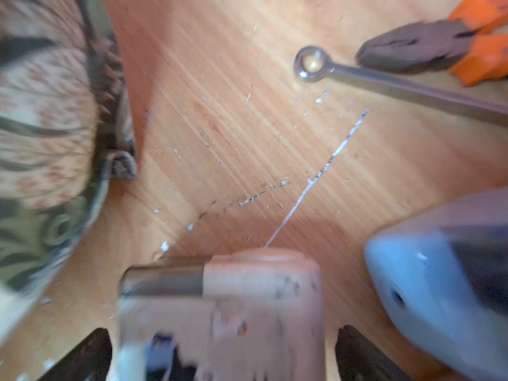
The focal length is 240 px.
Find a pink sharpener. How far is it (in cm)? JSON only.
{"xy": [259, 291], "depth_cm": 9.0}
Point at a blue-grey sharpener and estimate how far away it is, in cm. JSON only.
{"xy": [460, 309], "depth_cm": 8.6}
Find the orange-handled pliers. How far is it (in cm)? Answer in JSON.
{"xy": [497, 55], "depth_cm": 12.8}
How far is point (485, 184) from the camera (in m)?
0.137
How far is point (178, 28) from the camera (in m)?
0.166
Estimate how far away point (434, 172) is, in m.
0.140
